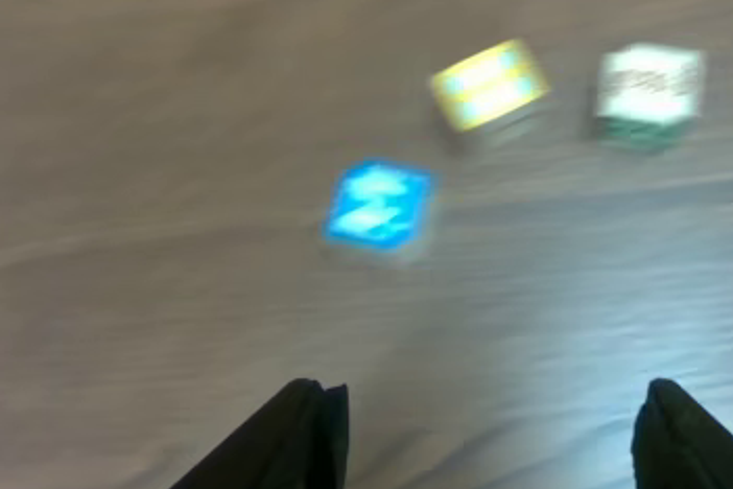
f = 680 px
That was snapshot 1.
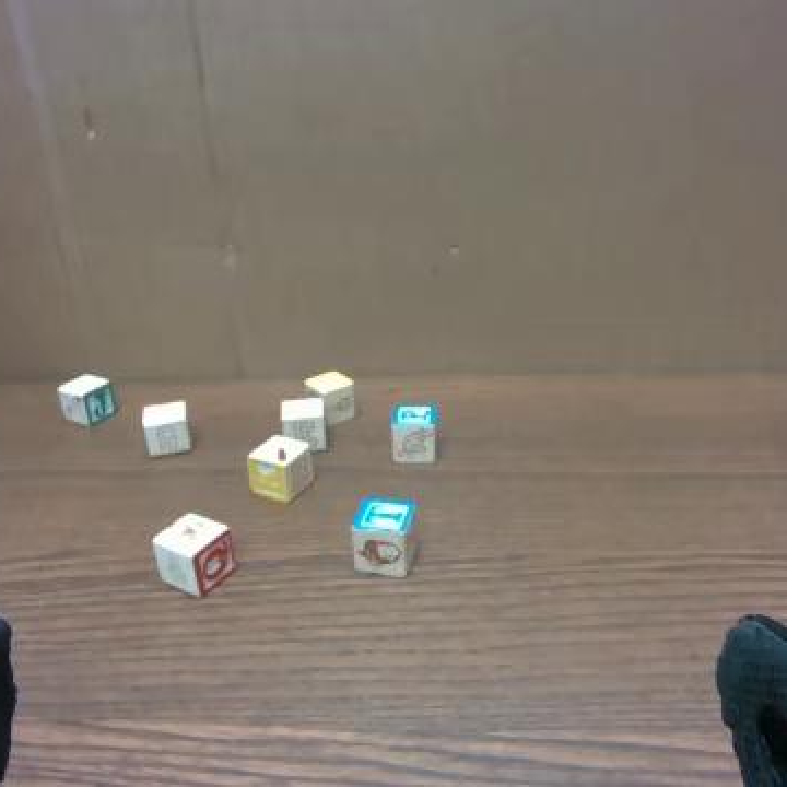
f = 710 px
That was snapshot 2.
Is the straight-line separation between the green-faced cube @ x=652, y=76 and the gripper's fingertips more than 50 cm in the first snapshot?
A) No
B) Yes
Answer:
A
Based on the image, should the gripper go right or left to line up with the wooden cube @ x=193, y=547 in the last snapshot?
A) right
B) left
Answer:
B
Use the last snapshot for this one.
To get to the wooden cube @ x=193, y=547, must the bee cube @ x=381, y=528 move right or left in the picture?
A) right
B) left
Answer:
B
